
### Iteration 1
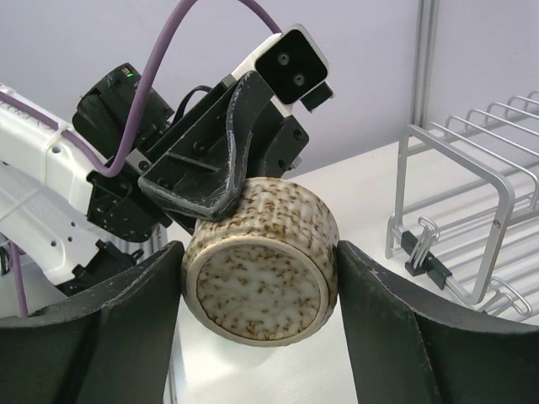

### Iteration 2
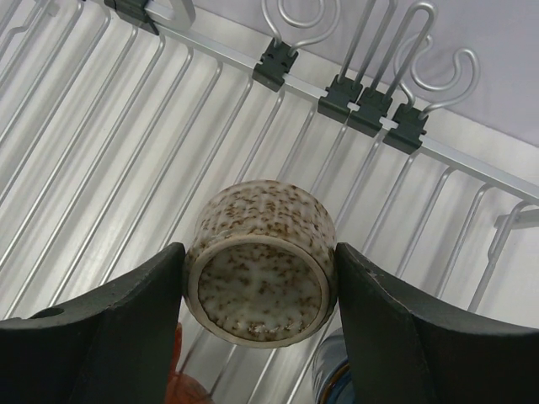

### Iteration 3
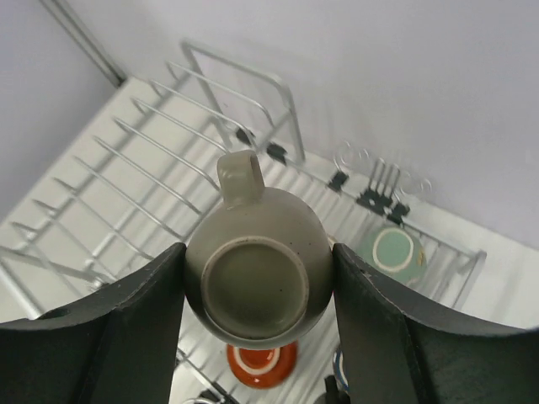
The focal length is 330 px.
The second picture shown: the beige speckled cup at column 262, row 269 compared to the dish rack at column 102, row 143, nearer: the beige speckled cup
